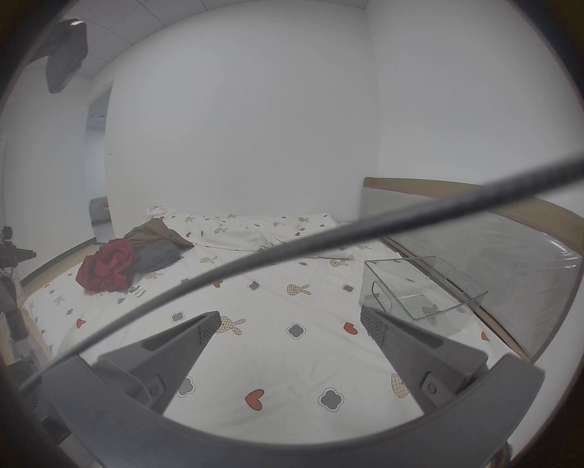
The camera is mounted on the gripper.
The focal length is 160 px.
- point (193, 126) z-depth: 109.5 centimetres.
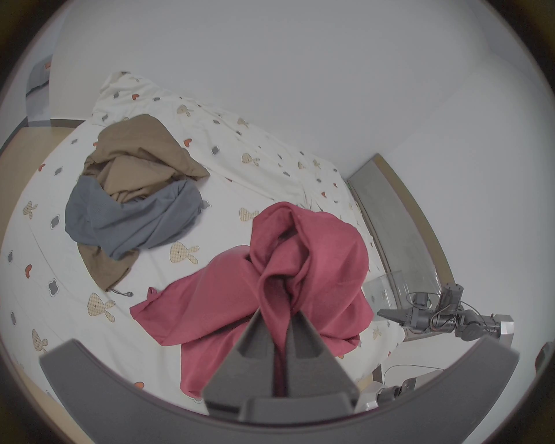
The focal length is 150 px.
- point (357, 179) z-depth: 132.7 centimetres.
